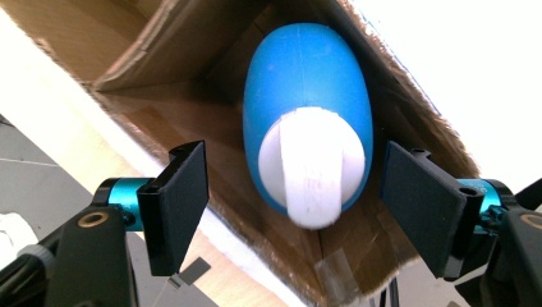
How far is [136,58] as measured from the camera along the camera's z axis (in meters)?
0.120

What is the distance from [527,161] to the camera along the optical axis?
0.264m

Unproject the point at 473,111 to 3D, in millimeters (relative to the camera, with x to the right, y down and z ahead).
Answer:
(188, -39, 256)

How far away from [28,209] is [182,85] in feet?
5.335

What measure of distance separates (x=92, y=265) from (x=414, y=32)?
0.918 feet

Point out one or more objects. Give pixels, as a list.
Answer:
- bottle (307,96)

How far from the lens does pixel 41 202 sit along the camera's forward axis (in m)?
1.329

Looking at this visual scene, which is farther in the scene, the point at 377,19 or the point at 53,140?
the point at 53,140

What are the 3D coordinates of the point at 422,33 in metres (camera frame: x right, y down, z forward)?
(0.133, -0.105, 0.242)

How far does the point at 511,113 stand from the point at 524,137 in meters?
0.028

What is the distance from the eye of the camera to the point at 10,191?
4.366 ft

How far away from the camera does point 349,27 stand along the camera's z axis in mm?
114

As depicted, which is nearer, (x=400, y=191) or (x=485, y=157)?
(x=400, y=191)

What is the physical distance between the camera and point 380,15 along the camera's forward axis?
0.242 metres

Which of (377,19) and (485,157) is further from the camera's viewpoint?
(485,157)

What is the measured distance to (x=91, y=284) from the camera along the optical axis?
4.8 centimetres

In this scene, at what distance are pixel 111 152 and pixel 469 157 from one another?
15.09 inches

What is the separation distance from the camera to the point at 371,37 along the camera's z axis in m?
0.101
